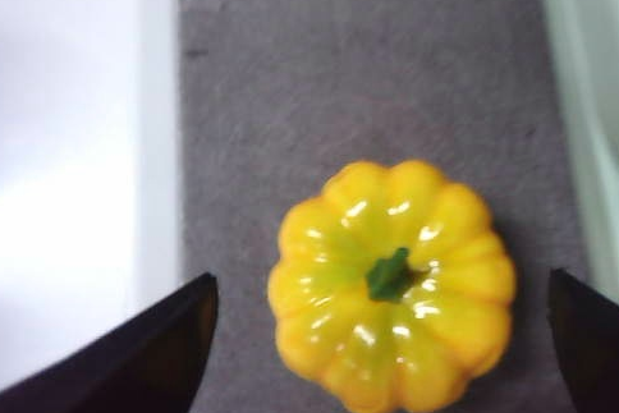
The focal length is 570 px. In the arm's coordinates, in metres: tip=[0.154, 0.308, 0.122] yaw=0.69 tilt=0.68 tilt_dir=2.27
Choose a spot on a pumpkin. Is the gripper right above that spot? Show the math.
Pumpkin: at (393, 285)
Where the gripper would land: (384, 302)
Offset right in the image ~ 0.002 m
Offset up in the image ~ 0.004 m
Image right, in the arm's axes = (cos(yaw), sin(yaw)) = (cos(0.69), sin(0.69)) = (0.771, 0.637)
Image up, in the arm's axes = (-sin(yaw), cos(yaw)) = (-0.637, 0.771)
Move = offset right * image right + offset up * image up = 0.002 * (0.771, 0.637) + 0.004 * (-0.637, 0.771) = (-0.001, 0.004) m
Target = tip + move = (0.154, 0.308) + (-0.001, 0.004) = (0.153, 0.312) m
Length of the move = sqrt((-0.001)**2 + 0.004**2) = 0.004 m
Lined up (within 0.02 m)? 0.004 < 0.02, so yes
